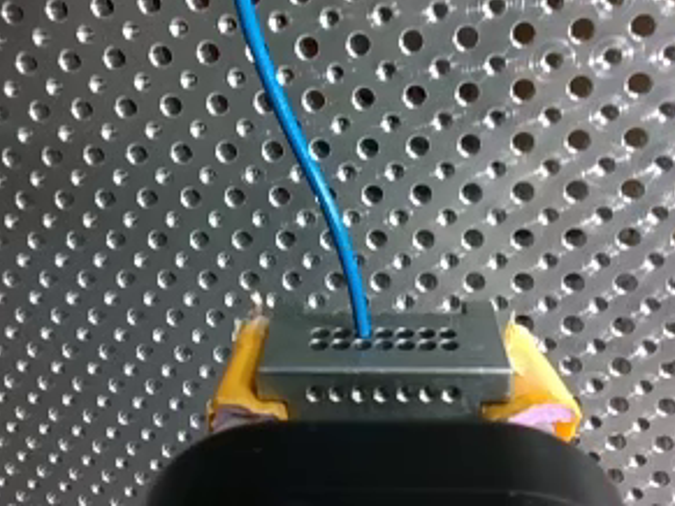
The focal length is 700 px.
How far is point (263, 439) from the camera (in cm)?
8.8
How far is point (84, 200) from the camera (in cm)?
31.1
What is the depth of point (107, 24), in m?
0.275
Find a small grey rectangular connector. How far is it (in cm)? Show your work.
Position in the image: (427, 372)
Opposite edges: (260, 362), (509, 362)
Size in pixels = 509 - 260 = 249 px
Physical size ~ 4.3 cm
Depth = focal length * physical size / size in pixels = 700 * 4.3 / 249 = 12.1 cm
